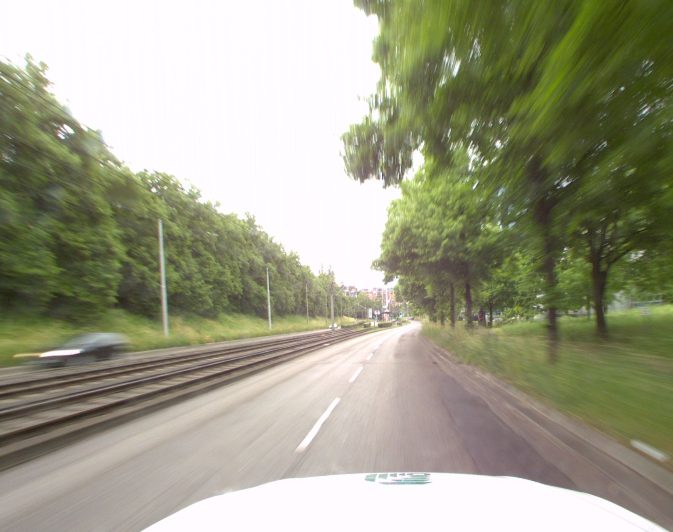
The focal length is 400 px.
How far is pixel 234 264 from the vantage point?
59.6 m

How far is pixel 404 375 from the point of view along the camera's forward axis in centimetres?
1127

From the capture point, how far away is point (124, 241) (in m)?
40.5

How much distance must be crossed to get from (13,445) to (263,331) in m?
54.4

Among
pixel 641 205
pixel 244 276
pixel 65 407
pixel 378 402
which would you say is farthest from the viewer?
pixel 244 276

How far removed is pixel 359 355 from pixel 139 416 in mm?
12328

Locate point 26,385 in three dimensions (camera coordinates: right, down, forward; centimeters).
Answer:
(-855, 339, 1236)

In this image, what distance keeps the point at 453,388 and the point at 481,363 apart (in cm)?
182

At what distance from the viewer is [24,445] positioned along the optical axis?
5.29 m

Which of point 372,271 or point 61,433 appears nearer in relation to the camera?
point 61,433

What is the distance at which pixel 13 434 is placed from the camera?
19.6 ft

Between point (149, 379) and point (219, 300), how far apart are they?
39682mm

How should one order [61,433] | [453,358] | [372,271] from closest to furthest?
[61,433] < [453,358] < [372,271]

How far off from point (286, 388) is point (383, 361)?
6657mm

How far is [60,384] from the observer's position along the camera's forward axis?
11443 mm

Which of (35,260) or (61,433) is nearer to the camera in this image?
(61,433)

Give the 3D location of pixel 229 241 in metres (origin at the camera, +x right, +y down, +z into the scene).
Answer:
(-14.70, -3.10, 61.86)

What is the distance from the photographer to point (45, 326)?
27.9 m

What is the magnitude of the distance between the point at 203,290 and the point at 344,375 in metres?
38.8

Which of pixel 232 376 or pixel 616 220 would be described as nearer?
pixel 232 376

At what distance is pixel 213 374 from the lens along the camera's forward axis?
1428 cm

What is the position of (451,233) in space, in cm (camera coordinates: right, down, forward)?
(476, -127, 1622)

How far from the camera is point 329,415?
21.6 feet
